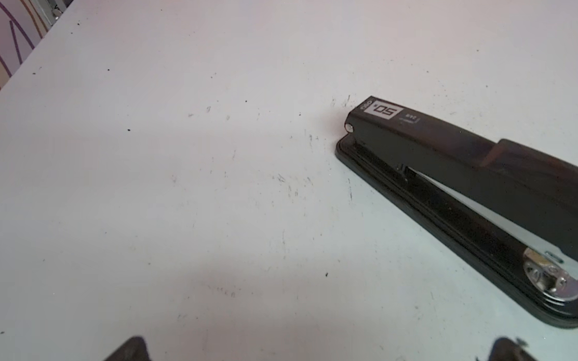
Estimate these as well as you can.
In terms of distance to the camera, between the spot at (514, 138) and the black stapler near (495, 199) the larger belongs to the spot at (514, 138).
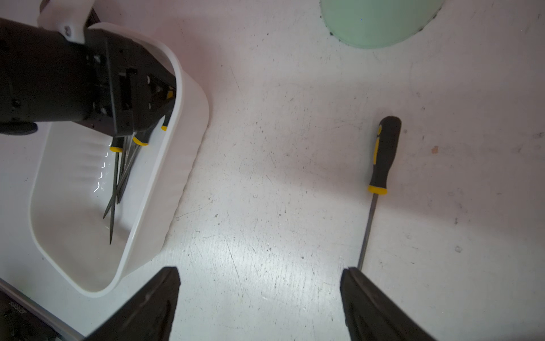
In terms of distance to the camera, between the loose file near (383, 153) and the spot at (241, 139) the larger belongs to the spot at (241, 139).
